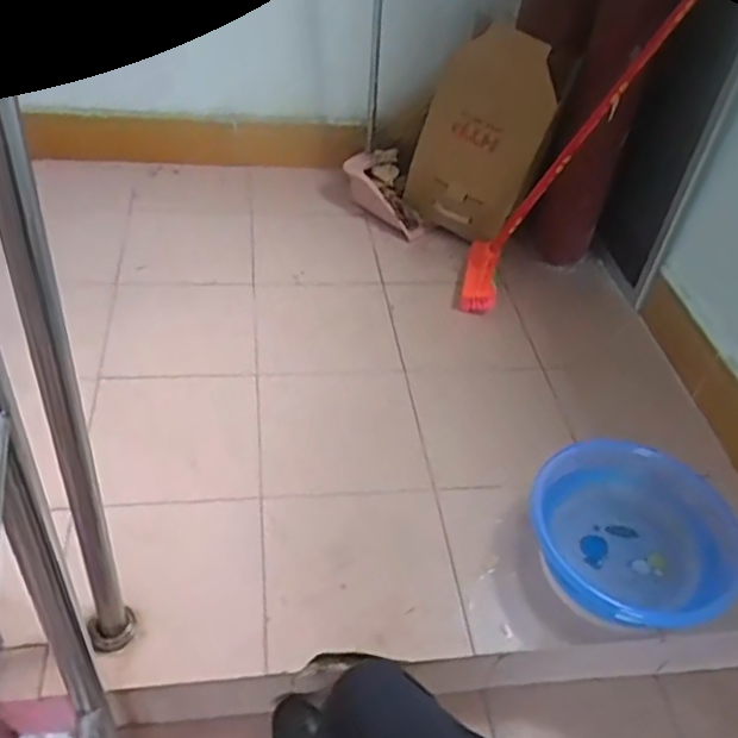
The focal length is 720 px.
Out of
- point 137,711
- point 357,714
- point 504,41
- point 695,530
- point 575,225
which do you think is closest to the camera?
point 357,714

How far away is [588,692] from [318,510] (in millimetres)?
495

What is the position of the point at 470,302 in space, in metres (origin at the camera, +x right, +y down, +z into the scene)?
(0.214, -0.139, 1.507)

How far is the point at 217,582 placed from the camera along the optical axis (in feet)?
3.454

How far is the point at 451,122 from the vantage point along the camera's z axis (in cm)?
152.8

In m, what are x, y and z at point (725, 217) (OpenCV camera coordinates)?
(0.617, -0.263, 1.241)

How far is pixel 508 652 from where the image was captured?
1014mm

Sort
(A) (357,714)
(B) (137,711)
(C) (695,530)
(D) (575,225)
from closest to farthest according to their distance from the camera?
(A) (357,714) < (B) (137,711) < (C) (695,530) < (D) (575,225)

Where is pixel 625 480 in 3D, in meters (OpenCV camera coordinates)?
(0.405, 0.176, 1.133)

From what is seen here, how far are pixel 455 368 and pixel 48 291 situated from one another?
0.953m

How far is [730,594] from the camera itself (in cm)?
112.8

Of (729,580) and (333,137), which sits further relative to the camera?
(333,137)

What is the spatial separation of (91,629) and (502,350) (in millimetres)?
905

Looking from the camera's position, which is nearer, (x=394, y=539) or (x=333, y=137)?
(x=394, y=539)

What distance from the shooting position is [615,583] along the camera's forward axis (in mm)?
1085

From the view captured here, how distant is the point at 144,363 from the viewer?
1.323 m

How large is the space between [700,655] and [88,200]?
1.519 metres

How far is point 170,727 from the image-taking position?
1010 millimetres

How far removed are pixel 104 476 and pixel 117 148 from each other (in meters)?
0.947

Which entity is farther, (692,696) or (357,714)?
(692,696)

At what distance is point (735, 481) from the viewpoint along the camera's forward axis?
4.210 ft

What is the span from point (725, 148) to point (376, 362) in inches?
28.35

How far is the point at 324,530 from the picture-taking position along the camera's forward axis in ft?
3.682
